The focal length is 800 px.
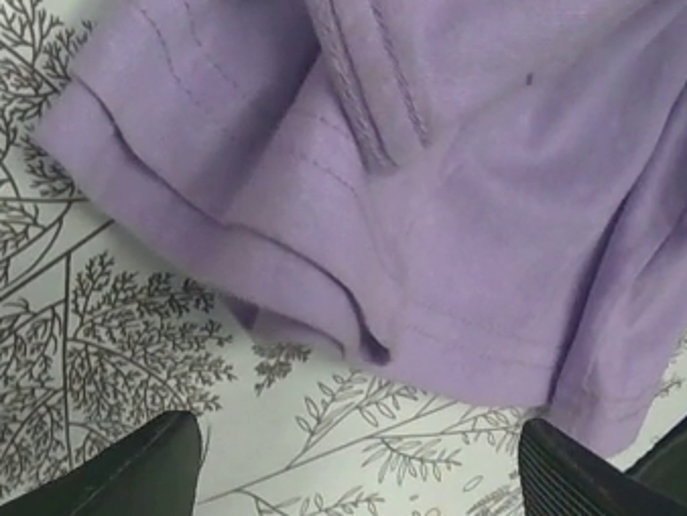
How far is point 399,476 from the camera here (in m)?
0.225

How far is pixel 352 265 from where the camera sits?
133mm

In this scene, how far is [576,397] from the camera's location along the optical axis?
0.236m

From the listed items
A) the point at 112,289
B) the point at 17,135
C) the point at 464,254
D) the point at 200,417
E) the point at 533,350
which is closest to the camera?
the point at 17,135

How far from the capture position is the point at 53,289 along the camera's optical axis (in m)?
0.148

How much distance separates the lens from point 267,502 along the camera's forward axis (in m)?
0.200

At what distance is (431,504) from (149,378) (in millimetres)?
111

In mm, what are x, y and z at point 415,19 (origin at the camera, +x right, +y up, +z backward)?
(11, 35, -122)

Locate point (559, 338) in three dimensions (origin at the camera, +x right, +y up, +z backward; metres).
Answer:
(0.065, -0.024, -0.236)

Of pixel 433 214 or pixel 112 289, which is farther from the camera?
pixel 433 214

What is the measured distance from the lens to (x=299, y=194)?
0.408 feet

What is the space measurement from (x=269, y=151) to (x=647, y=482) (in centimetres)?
25.6

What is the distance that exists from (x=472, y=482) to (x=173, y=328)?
0.408 ft

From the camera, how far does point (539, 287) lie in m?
0.222

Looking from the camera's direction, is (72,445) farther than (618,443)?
No

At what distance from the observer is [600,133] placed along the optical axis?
0.687 ft

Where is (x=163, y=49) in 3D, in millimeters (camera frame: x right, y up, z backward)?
(-28, 32, -128)

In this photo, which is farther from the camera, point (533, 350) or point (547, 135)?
point (533, 350)

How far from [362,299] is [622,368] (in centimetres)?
12.9

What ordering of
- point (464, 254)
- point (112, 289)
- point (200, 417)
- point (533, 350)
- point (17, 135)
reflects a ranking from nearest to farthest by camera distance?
point (17, 135) < point (112, 289) < point (200, 417) < point (464, 254) < point (533, 350)

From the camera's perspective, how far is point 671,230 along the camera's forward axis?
223 millimetres

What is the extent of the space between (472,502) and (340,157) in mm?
162

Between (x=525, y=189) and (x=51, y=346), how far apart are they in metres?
0.120
